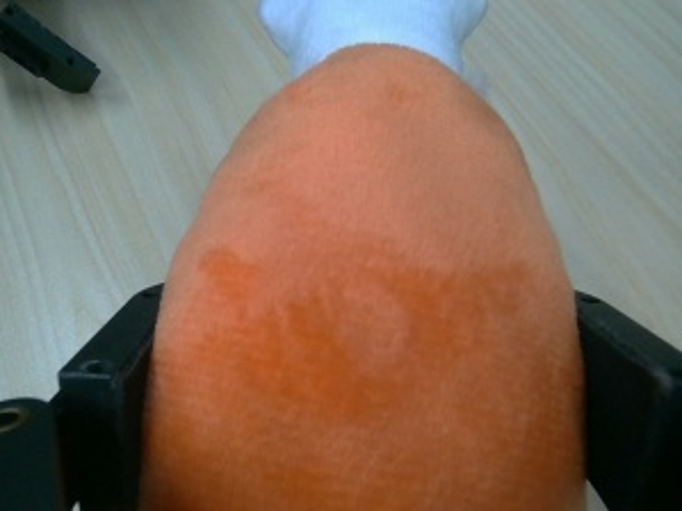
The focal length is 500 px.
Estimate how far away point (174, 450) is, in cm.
6.5
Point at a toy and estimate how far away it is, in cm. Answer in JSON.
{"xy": [366, 229], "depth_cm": 6.6}
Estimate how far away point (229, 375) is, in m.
0.063
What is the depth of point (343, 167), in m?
0.069
